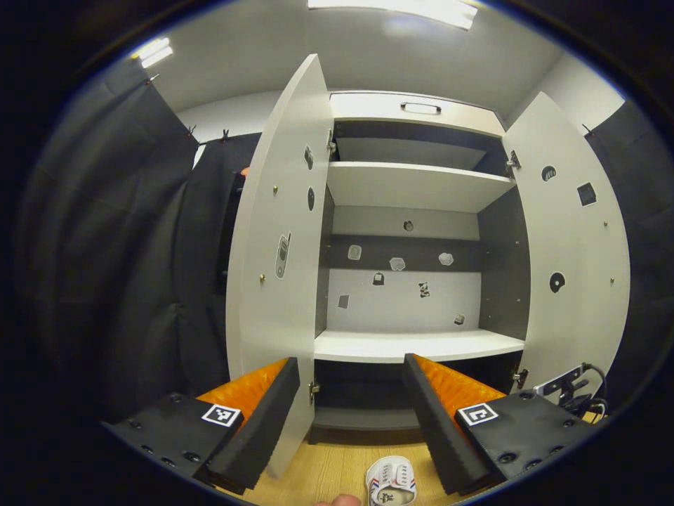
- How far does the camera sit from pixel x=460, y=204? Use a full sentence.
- The camera is separated from pixel x=460, y=204 by 61.6 cm.
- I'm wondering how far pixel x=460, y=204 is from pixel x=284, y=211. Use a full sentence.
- Pixel x=284, y=211 and pixel x=460, y=204 sit about 58.5 cm from each other.
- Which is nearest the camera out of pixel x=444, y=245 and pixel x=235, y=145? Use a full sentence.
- Of pixel x=444, y=245 and pixel x=235, y=145, the camera is closer to pixel x=444, y=245.
